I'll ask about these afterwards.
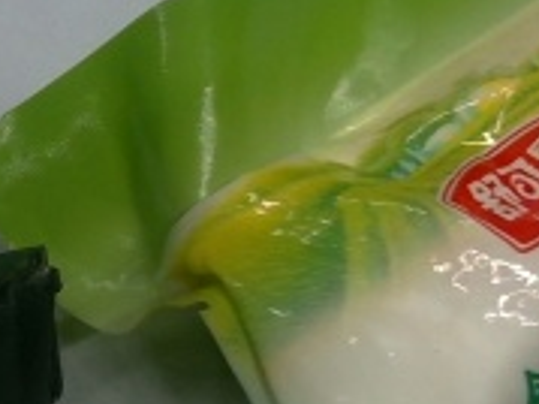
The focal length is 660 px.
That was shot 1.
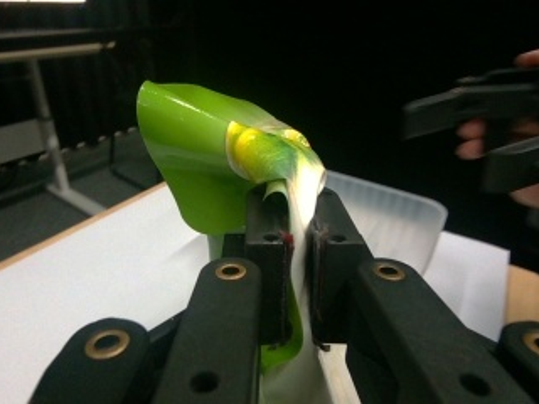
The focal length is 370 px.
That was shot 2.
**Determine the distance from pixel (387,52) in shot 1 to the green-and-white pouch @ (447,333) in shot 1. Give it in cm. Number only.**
5.4

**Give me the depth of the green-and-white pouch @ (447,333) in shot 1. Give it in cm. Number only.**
8.2

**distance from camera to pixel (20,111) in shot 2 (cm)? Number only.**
160.8

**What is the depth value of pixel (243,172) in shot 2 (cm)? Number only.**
10.1

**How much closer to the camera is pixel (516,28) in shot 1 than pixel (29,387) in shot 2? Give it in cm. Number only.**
16.3

